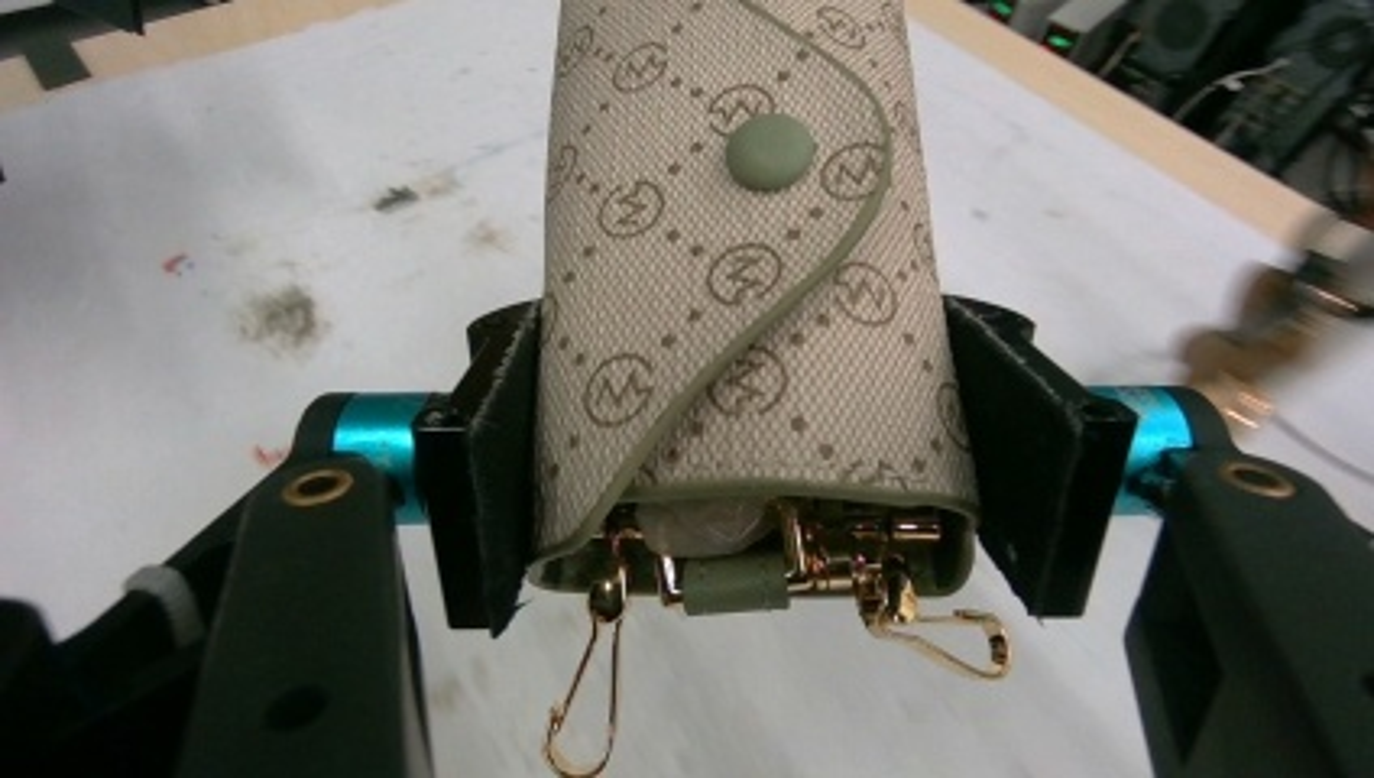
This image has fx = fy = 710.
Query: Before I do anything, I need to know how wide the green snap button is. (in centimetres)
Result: 1.1 cm
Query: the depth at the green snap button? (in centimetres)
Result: 8.8 cm
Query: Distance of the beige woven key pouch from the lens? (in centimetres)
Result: 8.5 cm
